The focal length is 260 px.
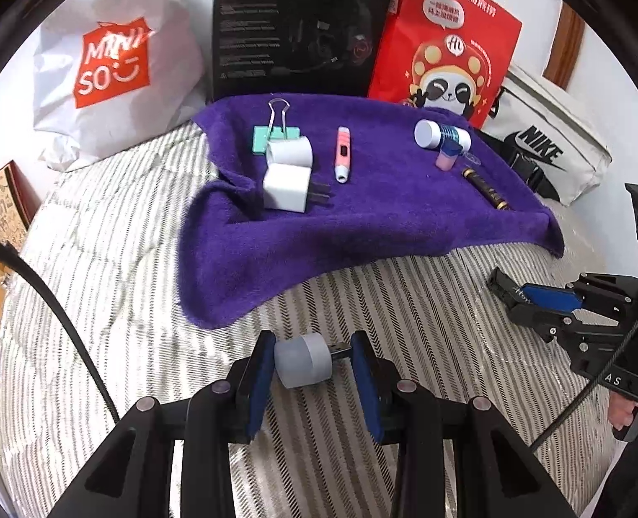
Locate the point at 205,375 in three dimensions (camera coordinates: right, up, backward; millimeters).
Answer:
(-57, -58, -111)

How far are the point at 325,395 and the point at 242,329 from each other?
55 mm

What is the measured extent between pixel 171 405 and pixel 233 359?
0.174 feet

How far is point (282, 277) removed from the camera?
141 millimetres

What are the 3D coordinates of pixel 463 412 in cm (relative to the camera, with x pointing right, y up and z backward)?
(5.0, -5.1, -6.5)

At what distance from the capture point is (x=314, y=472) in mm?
90

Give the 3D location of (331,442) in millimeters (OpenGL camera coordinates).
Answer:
(6, -87, -100)

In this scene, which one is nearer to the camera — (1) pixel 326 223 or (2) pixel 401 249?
(1) pixel 326 223

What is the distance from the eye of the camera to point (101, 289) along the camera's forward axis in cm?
12.5

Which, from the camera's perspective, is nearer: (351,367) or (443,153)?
(351,367)

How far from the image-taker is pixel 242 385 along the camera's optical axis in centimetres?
7.7

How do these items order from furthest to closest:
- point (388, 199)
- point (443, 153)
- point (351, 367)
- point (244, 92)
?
1. point (244, 92)
2. point (443, 153)
3. point (388, 199)
4. point (351, 367)

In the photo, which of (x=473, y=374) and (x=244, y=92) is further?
(x=244, y=92)

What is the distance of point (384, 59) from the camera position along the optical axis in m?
0.25

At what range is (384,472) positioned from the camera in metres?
0.09

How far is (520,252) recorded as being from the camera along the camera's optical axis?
0.20m

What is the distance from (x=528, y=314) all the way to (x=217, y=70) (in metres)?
0.39

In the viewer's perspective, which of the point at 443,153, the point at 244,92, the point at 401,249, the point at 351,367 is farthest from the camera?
the point at 244,92

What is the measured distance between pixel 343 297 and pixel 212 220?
0.09m

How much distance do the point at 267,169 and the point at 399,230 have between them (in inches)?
4.79

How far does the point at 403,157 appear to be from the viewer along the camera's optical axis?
0.25m

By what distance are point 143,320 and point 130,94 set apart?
0.710ft

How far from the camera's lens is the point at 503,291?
0.16 metres
